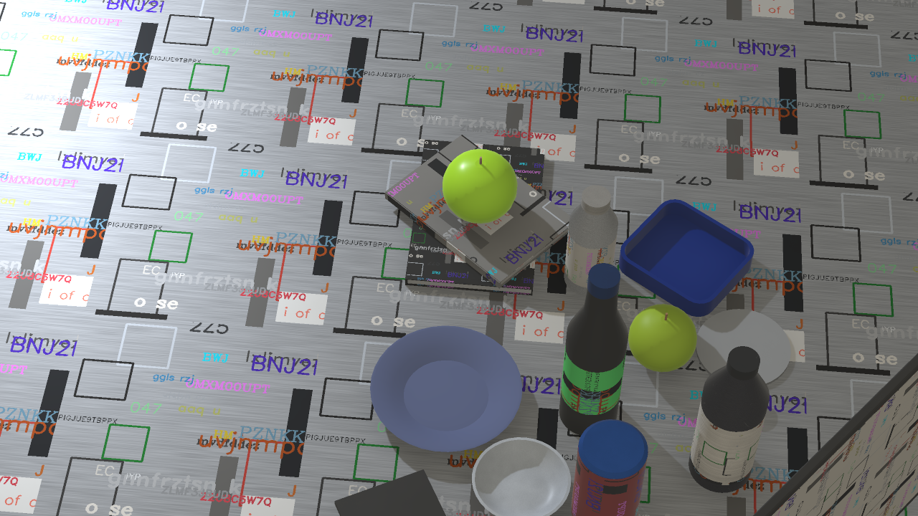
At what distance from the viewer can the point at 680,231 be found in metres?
2.114

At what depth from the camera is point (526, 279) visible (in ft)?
6.761

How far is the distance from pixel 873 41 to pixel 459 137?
0.530m

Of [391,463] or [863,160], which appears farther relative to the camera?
[863,160]

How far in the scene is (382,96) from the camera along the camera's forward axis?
88.07 inches

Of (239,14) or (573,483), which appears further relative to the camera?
(239,14)

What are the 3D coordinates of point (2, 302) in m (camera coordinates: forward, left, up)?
(2.046, 0.488, -0.047)

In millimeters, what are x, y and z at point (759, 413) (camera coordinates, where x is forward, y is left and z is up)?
(1813, -285, -147)

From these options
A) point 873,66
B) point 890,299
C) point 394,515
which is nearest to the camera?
point 394,515

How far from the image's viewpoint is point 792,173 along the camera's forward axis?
85.53 inches

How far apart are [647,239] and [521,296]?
0.161 metres

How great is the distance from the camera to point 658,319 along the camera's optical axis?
196.2 centimetres

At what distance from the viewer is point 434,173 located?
213.7 centimetres

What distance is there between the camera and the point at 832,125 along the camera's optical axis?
221.8 centimetres

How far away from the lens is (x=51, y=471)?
75.48 inches

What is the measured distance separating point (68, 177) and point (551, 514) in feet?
2.247

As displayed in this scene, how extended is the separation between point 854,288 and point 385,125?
563mm
